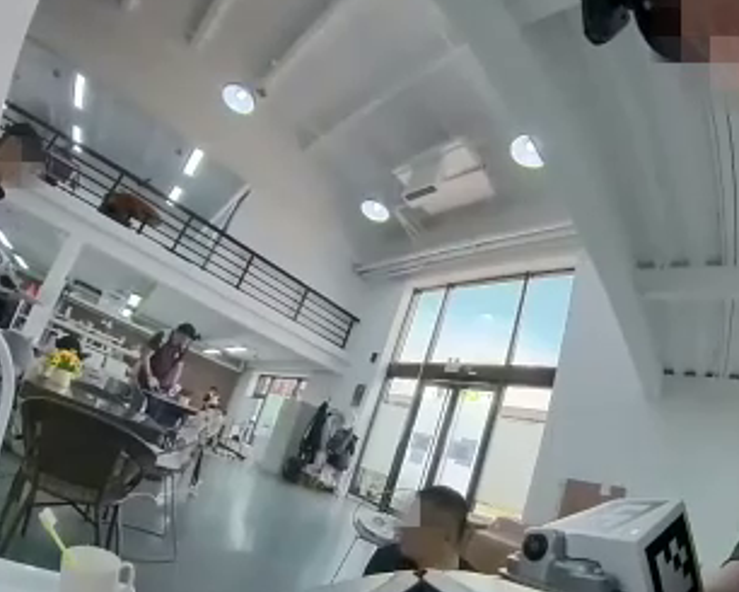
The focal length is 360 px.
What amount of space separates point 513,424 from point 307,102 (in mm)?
5324

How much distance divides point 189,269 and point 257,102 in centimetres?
268.3

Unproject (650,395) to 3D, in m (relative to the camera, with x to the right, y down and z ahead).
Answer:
(2.877, 0.885, 2.997)

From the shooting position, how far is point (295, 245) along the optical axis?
21.537 ft

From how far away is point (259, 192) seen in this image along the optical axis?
6.170 m

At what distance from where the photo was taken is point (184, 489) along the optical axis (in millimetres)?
2964

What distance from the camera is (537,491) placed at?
327.6 cm

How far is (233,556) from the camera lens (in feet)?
6.308

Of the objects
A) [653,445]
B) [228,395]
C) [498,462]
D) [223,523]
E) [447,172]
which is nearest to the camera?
[223,523]

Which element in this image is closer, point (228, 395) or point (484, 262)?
point (484, 262)

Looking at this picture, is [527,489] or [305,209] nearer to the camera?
[527,489]

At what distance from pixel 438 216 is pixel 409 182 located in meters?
0.965

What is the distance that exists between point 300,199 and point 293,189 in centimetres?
21.7

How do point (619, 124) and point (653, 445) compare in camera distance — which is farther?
point (653, 445)

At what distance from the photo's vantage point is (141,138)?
549.6 cm

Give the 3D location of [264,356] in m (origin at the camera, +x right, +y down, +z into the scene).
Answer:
(-1.949, 1.062, 6.624)

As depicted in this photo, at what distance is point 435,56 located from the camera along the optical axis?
4085mm

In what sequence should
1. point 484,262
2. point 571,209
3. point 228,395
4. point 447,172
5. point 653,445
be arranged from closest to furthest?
point 571,209
point 653,445
point 447,172
point 484,262
point 228,395

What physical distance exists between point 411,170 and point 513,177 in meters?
1.434

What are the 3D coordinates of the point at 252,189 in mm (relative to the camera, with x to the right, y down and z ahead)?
(-1922, -1786, 6102)

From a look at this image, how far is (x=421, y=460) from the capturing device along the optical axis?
16.020 feet

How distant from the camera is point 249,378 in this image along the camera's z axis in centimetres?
656.9

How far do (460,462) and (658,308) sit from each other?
3.240 metres
